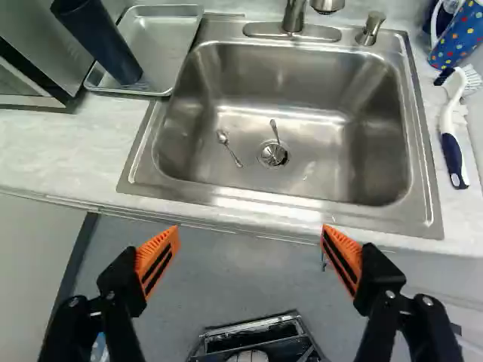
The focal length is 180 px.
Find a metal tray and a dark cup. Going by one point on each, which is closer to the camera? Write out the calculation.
Metal tray: at (158, 33), depth ≈ 49.7 cm
Dark cup: at (86, 18), depth ≈ 29.8 cm
Compare the depths: 29.8 < 49.7
Answer: dark cup
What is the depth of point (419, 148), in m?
0.357
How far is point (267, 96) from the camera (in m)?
0.600
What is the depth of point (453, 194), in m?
0.328
